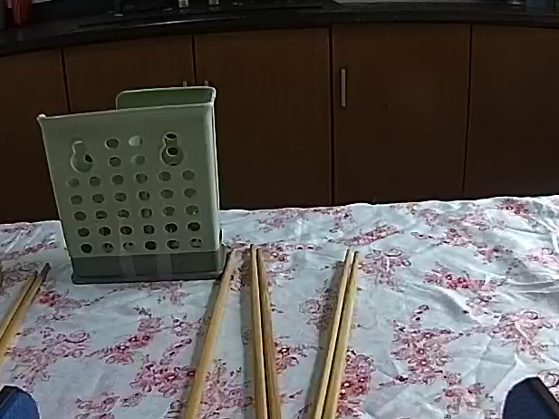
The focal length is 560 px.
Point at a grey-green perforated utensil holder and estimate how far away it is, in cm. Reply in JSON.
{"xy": [135, 172], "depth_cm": 40.7}
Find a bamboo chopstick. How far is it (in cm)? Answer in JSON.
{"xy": [206, 348], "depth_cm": 35.3}
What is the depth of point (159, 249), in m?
0.44
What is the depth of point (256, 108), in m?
1.55
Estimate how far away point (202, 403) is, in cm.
31.5
